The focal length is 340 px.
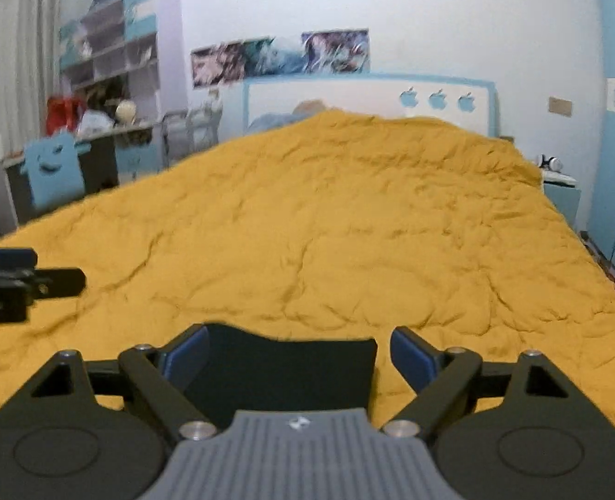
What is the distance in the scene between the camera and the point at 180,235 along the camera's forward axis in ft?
2.657

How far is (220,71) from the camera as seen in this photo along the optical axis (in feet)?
7.028

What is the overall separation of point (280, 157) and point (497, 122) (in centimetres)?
134.6

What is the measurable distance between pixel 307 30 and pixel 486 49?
1107mm

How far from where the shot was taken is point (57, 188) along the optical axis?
1.672 metres

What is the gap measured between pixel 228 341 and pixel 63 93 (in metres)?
3.147

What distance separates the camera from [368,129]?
62.37 inches

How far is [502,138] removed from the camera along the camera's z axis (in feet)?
5.847

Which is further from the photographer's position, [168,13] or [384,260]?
[168,13]

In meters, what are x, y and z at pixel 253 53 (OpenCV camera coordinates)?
(-0.357, -1.302, 2.030)

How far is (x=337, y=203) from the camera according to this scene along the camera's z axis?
3.266ft

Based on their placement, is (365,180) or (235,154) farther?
(235,154)

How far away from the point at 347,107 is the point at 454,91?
0.654m

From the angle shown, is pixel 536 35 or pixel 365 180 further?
pixel 536 35

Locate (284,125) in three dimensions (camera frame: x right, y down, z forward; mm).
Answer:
(-118, -635, 1697)

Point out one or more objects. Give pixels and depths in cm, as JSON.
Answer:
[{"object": "folded black pants", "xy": [286, 374], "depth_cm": 36.0}, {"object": "yellow bedspread", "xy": [351, 233], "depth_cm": 79.7}]

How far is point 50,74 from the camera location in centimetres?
205.3

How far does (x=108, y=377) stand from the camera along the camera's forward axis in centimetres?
8.3
